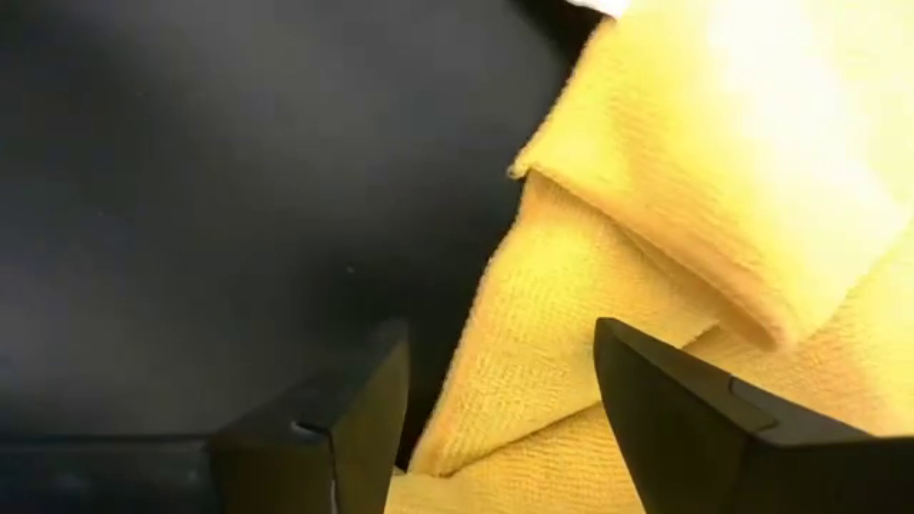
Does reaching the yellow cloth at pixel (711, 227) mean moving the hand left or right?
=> right
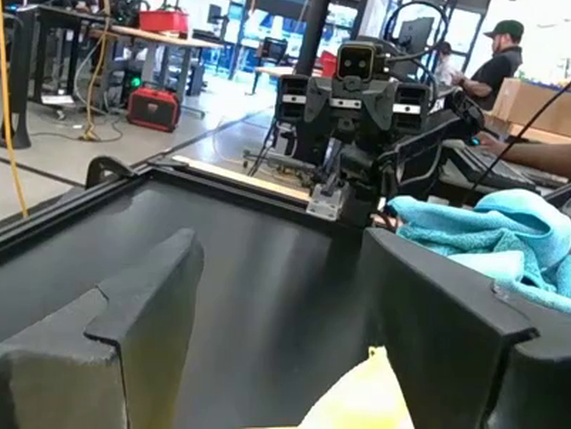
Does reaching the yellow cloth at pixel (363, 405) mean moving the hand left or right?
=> right
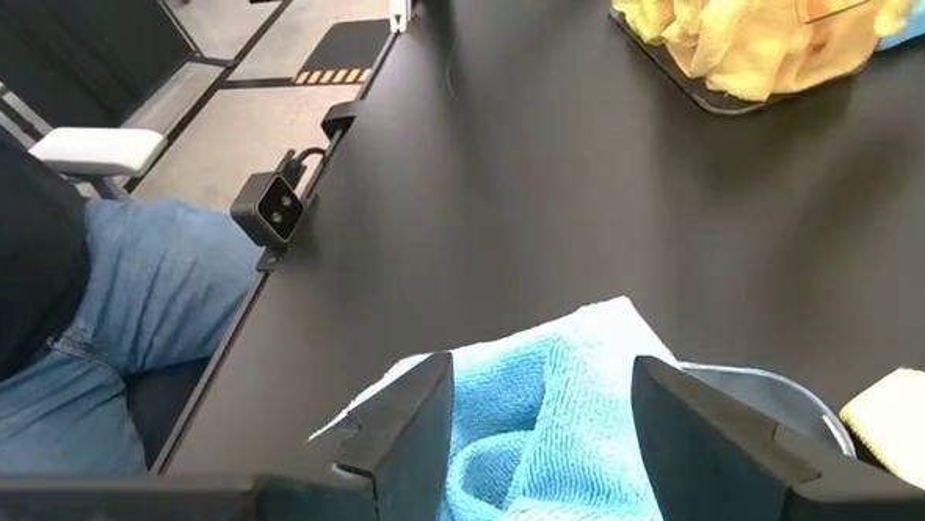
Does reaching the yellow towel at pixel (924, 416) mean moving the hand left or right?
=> right
